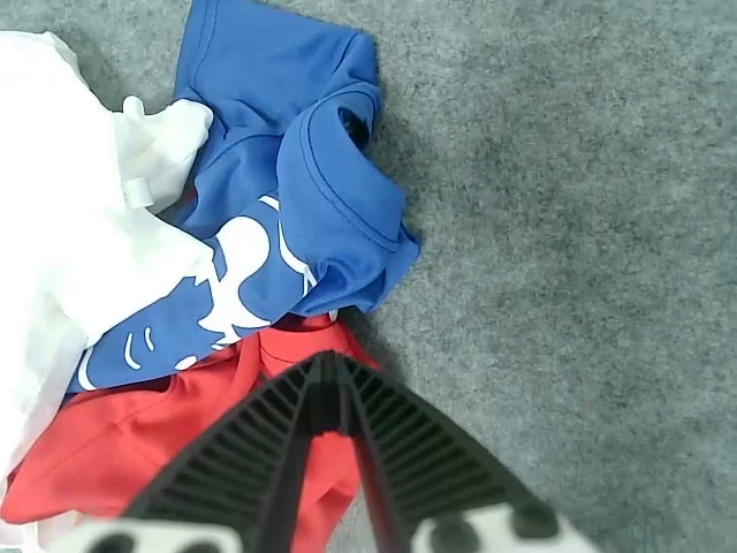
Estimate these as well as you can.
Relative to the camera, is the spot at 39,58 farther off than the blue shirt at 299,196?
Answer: Yes.
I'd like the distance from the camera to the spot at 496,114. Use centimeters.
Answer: Depth: 27.9 cm.
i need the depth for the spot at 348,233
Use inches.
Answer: 8.8 in.
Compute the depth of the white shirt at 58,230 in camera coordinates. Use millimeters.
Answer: 244 mm from the camera.
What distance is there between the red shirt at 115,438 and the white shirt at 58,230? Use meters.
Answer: Somewhere around 0.100 m.
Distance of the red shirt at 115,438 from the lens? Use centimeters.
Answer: Around 24.1 cm.
